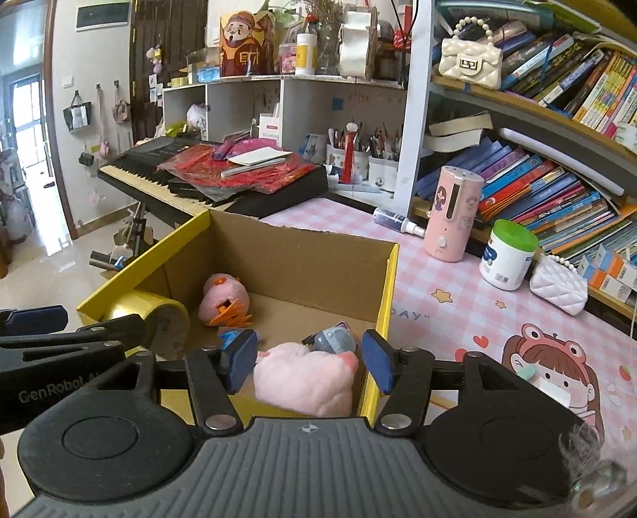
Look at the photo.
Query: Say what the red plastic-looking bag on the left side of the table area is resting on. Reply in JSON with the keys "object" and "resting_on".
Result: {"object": "red plastic-looking bag", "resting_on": "keyboard instrument"}
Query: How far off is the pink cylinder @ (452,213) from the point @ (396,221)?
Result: roughly 0.144m
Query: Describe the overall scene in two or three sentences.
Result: A black robotic gripper is in front of an open cardboard box with yellow edges that holds a few soft-looking toys and other small items. The box is by a table with a pink checkered cover, next to shelves packed with books. Behind it are a keyboard instrument, a white shelf unit with pens and household items, and a doorway on the left.
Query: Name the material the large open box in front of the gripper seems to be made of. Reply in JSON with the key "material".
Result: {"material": "cardboard"}
